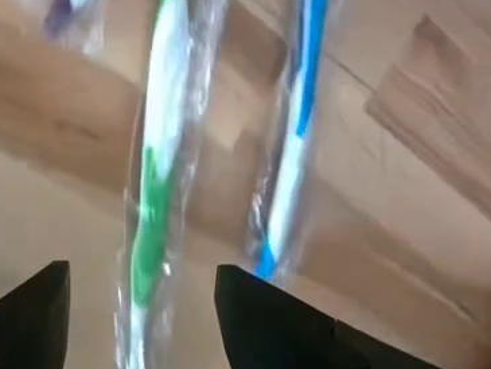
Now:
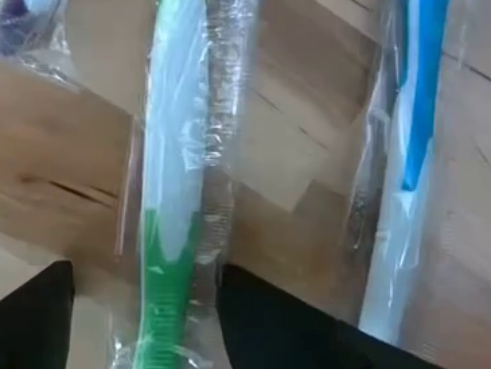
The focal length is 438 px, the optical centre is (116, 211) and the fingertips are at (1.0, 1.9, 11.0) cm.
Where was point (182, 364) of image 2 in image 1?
[164, 249]
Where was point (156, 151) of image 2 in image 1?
[156, 108]
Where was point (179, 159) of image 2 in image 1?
[171, 114]
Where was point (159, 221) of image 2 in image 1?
[155, 155]
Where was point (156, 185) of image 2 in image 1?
[155, 130]
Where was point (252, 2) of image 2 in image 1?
[217, 13]
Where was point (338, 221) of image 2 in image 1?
[258, 157]
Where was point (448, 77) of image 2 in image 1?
[324, 67]
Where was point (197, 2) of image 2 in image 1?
[184, 10]
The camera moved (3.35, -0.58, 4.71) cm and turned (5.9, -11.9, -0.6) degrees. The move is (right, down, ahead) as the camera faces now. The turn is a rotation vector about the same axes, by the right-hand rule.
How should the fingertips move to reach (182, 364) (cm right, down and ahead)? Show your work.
Same point in image 1: (164, 249)
Lens distortion: small
Without the rotation = (164, 249) rotated by (-5.9, 11.9, 0.6) degrees = (260, 299)
Parallax in x = 260 − 182 = 78 px
Pixels from centre = 260 − 116 = 144 px
Depth = (focal length × move right − pixels from centre × move ahead) / parallax = (438 × 3.35 − 144 × 4.71) / 78 = (1467.3 − 678.24) / 78 = 789.06 / 78 = 10.1 cm
Right of the camera = (x − centre x) × depth / focal length = (182 − 116) × 10.1 / 438 = 1.5 cm
Down from the camera = (y − centre y) × depth / focal length = (364 − 211) × 10.1 / 438 = 3.5 cm
Offset = (right, down, depth) − fingertips = (1.5, 3.5, 10.1) − (1.0, 1.9, 11.0) = (0.5, 1.6, -0.9) cm
Would the fingertips close on that exact spot? maybe
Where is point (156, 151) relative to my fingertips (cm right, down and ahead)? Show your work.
Same point in image 1: (156, 108)
Lens distortion: small
Without the rotation = (156, 108) rotated by (-5.9, 11.9, 0.6) degrees = (250, 152)
Parallax in x = 250 − 156 = 94 px
Pixels from centre = 250 − 116 = 134 px
Depth = (focal length × move right − pixels from centre × move ahead) / parallax = (438 × 3.35 − 134 × 4.71) / 94 = (1467.3 − 631.14) / 94 = 836.16 / 94 = 8.9 cm
Right of the camera = (x − centre x) × depth / focal length = (156 − 116) × 8.9 / 438 = 0.8 cm
Down from the camera = (y − centre y) × depth / focal length = (151 − 211) × 8.9 / 438 = -1.2 cm
Offset = (right, down, depth) − fingertips = (0.8, -1.2, 8.9) − (1.0, 1.9, 11.0) = (-0.2, -3.1, -2.1) cm
Would the fingertips close on that exact spot? no
